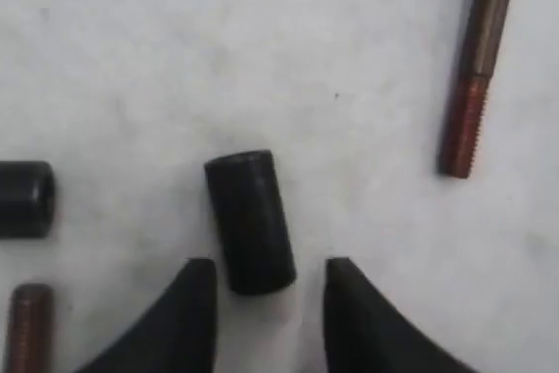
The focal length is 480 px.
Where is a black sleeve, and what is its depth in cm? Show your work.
Position in the image: (250, 210)
Edges: (236, 153), (265, 294)
Span in pixels = √((265 − 236)² + (294 − 153)²) = 144 px
Real span ≈ 3.6 cm
Depth = focal length × real span ÷ span in pixels = 480 × 3.6 ÷ 144 = 12.0 cm
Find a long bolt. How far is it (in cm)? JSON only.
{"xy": [481, 63], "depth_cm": 13.8}
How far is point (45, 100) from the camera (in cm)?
12.2
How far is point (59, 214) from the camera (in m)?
0.12
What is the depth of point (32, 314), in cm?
11.6
